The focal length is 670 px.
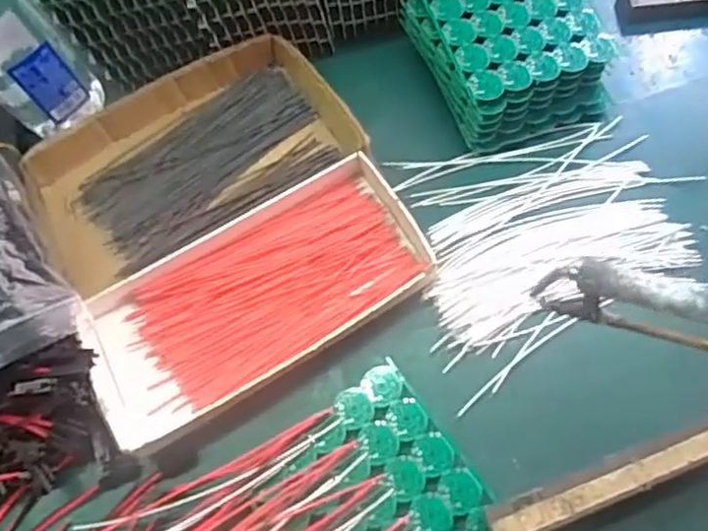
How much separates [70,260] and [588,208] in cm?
31.2

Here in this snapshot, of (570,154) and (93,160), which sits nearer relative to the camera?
(570,154)

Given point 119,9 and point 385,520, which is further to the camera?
point 119,9

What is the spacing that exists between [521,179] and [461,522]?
0.196 meters

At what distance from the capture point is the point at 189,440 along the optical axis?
37.8 cm

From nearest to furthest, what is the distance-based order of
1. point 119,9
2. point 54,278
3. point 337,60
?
point 54,278 < point 119,9 < point 337,60

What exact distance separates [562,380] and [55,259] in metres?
0.305

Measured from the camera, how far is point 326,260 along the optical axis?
40.0 centimetres

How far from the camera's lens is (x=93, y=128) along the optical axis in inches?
17.53

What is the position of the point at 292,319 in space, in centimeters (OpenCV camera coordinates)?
(-3.3, 2.9, 39.2)

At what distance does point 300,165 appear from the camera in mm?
430

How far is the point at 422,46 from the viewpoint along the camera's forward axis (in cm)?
42.2

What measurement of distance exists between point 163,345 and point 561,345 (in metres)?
0.222

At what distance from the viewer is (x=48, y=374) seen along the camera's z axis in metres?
0.370

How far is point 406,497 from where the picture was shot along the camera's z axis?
1.129 feet

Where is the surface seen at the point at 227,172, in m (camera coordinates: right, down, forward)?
(-0.078, -0.060, 0.434)

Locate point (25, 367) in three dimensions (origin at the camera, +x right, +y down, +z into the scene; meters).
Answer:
(-0.163, 0.050, 0.370)

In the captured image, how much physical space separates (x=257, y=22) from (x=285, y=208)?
12.8 cm

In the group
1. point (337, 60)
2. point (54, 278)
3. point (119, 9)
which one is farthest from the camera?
point (337, 60)

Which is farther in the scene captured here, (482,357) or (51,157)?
(51,157)

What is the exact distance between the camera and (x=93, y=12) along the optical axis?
42.0cm

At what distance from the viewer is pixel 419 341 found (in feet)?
1.241

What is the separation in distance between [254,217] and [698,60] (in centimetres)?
31.0
